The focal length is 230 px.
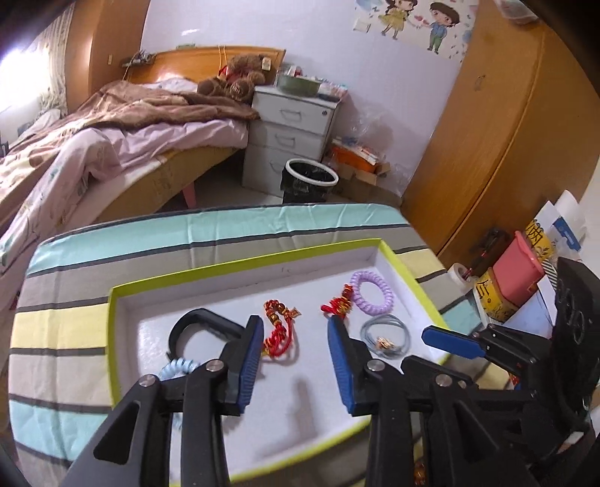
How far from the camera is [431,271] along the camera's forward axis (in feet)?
0.96

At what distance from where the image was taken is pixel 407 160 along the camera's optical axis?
1.31 m

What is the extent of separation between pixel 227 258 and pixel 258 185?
1083 mm

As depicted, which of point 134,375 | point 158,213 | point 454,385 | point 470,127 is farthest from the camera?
point 470,127

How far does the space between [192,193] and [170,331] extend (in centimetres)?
100.5

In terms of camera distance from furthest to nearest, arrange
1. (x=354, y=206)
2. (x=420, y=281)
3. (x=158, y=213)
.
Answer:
(x=354, y=206) > (x=420, y=281) > (x=158, y=213)

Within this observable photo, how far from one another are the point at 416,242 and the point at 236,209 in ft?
0.89

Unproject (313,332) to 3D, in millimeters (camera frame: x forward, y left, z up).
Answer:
(192, -14, -61)

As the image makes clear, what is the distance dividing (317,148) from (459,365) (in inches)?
41.69

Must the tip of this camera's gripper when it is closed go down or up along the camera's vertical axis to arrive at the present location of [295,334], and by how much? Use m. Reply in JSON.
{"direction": "down", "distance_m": 0.026}

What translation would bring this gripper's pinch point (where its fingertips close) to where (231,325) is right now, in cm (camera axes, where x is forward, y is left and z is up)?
(2.9, 4.8, -1.1)

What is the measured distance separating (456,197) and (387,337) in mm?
866

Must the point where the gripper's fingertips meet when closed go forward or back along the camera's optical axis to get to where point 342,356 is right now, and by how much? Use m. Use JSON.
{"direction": "back", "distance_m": 0.042}

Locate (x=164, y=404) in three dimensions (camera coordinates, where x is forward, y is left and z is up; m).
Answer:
(0.061, 0.048, -0.051)

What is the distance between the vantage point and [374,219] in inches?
13.27

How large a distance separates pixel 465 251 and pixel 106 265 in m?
1.08

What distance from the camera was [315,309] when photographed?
20.8cm

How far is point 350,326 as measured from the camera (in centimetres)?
20.4

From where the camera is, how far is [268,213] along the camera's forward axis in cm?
28.4

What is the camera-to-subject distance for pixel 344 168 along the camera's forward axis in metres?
1.23

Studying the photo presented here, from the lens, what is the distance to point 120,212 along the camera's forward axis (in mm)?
496

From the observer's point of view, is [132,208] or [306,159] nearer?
[132,208]

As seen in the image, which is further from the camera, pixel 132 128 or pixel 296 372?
pixel 132 128

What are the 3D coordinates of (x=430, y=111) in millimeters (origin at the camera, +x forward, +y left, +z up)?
(1041, -840, 950)

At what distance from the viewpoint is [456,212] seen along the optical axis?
0.74 meters

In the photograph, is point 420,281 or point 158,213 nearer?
point 158,213

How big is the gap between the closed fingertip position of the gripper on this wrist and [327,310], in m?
0.08
